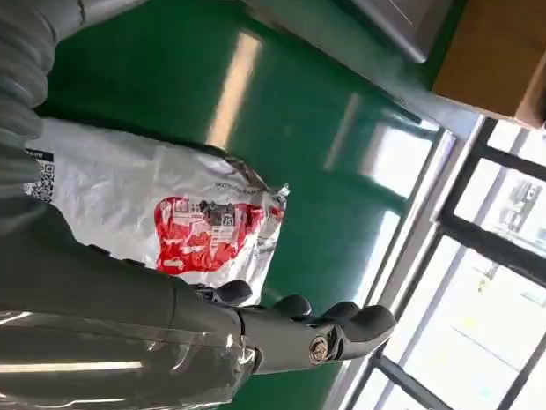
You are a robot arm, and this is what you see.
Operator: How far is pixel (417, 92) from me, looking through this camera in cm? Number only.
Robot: 49.0
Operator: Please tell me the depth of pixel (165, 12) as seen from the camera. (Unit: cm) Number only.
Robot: 25.2
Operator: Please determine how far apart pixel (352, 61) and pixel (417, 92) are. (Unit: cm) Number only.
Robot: 16.7
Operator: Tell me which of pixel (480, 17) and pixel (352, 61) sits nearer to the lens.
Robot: pixel (352, 61)
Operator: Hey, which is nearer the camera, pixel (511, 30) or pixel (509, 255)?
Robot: pixel (511, 30)
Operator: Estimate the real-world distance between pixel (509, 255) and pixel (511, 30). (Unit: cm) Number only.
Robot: 245.3
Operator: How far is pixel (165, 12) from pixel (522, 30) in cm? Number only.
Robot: 40.1
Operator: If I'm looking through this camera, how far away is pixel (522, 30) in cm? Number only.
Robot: 41.8
